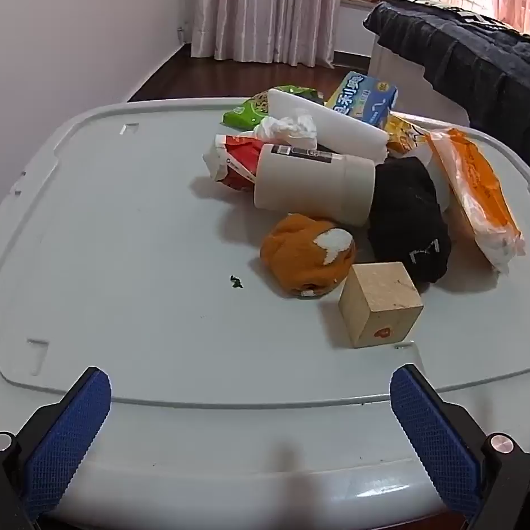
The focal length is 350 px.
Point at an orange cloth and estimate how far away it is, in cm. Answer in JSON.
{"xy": [307, 254], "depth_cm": 20.5}
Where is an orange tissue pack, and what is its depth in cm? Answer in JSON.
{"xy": [477, 195], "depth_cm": 20.3}
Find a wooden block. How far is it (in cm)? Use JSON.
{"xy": [381, 311], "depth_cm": 16.9}
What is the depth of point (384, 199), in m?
0.213
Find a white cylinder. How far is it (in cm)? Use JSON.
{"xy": [314, 183], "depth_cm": 21.0}
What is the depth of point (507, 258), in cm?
20.2
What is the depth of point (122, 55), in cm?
93.7
